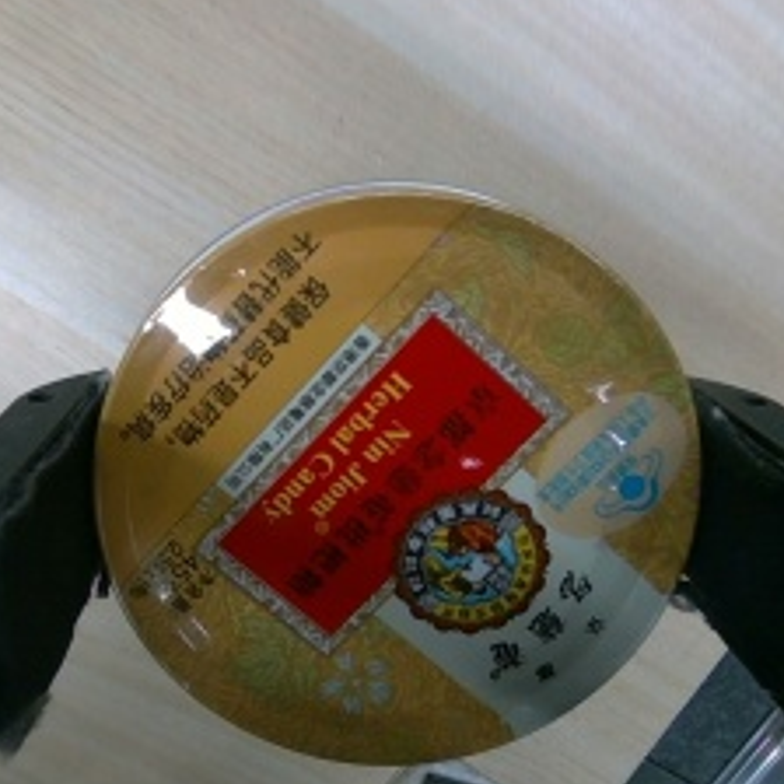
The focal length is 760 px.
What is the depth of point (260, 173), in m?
0.150
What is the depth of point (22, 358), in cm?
15.6
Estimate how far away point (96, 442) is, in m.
0.087
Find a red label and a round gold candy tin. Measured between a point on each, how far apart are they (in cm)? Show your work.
Red label: at (439, 421), depth ~ 8.0 cm
Round gold candy tin: at (397, 453), depth ~ 8.1 cm
Gap across the image ~ 0.6 cm
Depth gap = 8.1 - 8.0 = 0.1 cm
Straight-line distance = sqrt(gap across the image**2 + depth gap**2) = sqrt(0.6**2 + 0.1**2) = 0.6 cm
